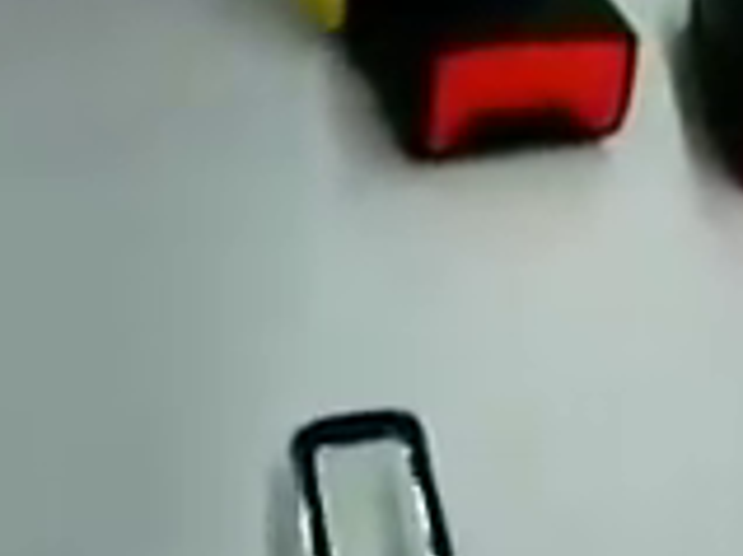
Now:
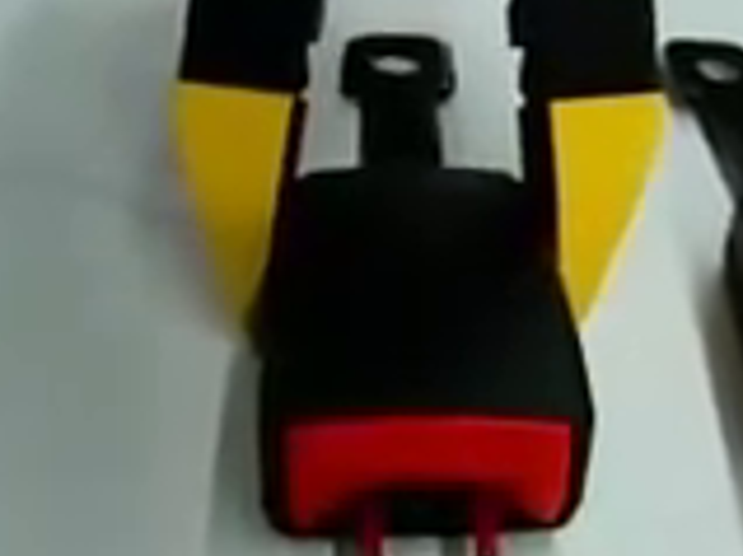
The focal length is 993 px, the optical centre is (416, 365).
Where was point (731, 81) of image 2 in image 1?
out of view
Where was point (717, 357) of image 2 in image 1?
[679, 79]
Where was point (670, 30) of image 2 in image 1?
out of view
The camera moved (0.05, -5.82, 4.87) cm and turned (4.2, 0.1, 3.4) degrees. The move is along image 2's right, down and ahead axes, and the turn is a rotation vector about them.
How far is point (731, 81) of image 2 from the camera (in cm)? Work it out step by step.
Same point in image 1: out of view, so can't triangulate
Estimated depth: about 25.1 cm
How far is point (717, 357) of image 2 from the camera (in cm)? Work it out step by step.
Same point in image 1: (679, 79)
Lens distortion: too large to triangulate
Estimated depth: about 19.8 cm
